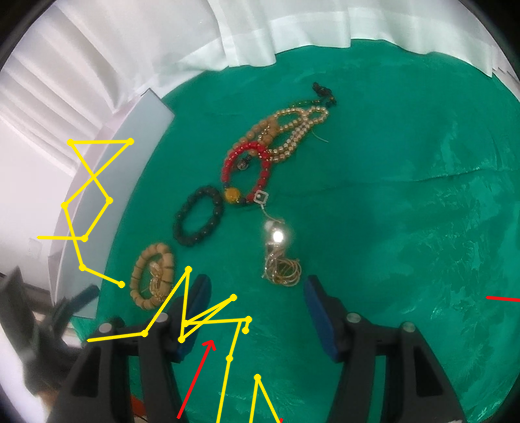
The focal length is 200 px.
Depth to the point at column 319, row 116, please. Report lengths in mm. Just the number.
216
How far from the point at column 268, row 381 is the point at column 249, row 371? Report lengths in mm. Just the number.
21
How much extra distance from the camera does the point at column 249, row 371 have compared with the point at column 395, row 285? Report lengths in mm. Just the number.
20
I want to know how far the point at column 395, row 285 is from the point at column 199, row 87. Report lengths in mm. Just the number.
547
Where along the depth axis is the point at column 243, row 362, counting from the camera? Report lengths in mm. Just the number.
152
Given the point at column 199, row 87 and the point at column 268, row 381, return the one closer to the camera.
point at column 268, row 381
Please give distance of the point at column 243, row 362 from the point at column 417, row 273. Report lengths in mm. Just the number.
170
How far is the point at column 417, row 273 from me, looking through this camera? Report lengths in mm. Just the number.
120
